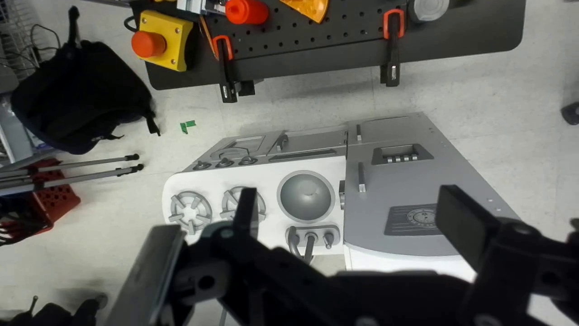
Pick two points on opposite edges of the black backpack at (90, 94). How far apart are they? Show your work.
True size ≈ 43.4 cm
Endpoints: (40, 139), (125, 63)
Size in pixels = √((125 − 40)² + (139 − 63)²) = 114 px
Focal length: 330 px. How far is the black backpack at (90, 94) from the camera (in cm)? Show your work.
Distance = focal length × true size / size in pixels = 330 × 43.4 / 114 = 125.6 cm
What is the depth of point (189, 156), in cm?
149.2
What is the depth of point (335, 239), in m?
0.919
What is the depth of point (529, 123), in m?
1.188
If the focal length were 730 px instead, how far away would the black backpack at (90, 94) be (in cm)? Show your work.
Distance = focal length × true size / size in pixels = 730 × 43.4 / 114 = 277.9 cm
